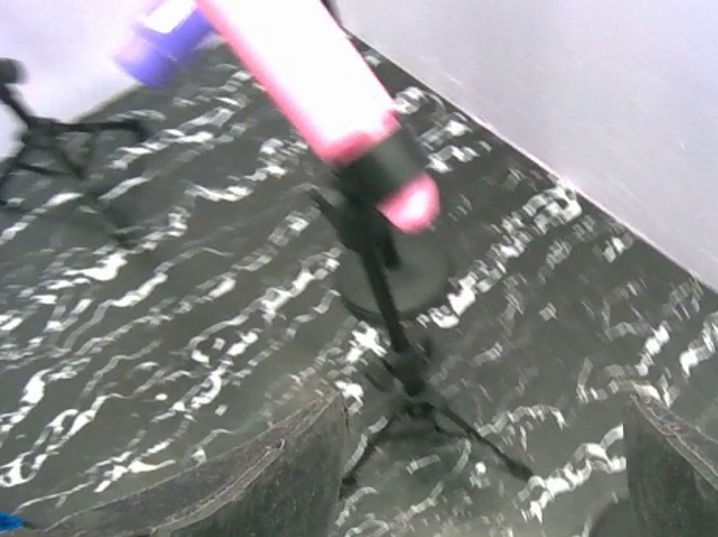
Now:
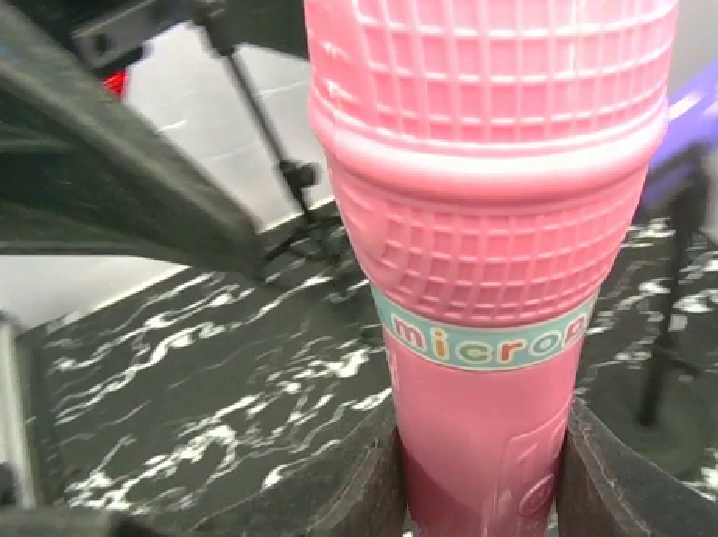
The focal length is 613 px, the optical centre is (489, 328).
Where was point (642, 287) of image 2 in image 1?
hidden
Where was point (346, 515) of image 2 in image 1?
on the gripper
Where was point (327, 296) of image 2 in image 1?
[77, 210]
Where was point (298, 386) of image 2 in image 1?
[53, 298]
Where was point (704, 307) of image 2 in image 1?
[448, 167]
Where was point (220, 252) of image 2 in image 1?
moved
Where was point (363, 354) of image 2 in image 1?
[121, 256]
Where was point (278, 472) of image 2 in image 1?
[39, 378]
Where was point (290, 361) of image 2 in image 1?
[42, 275]
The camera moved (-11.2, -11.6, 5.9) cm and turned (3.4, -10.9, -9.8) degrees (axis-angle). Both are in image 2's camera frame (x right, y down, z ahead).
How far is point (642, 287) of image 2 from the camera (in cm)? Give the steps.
In image 1: hidden, so can't triangulate
Depth ≈ 65.0 cm
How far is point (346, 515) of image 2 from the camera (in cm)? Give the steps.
In image 1: it moves with the camera, so can't triangulate
Depth ≈ 7.7 cm
